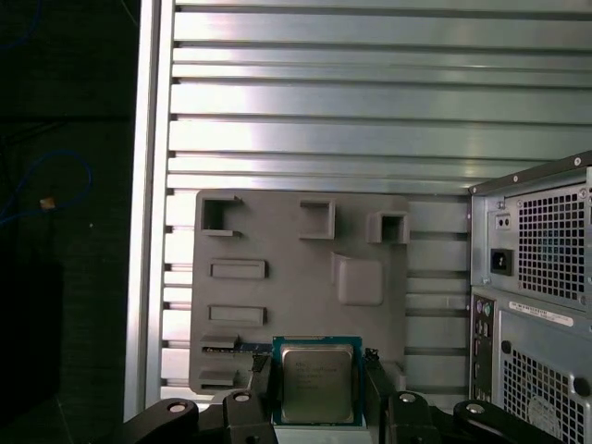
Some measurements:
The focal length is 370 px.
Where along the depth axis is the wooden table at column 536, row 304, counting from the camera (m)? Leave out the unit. not found
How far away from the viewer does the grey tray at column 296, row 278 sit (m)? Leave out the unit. 0.373
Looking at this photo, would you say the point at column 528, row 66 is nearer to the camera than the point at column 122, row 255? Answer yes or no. yes
